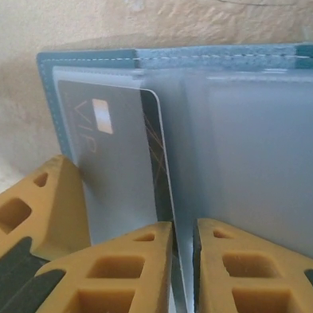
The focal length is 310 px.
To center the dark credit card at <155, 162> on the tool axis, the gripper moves 9 mm to the left and 18 mm up.
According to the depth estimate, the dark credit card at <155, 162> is 96 mm from the camera.
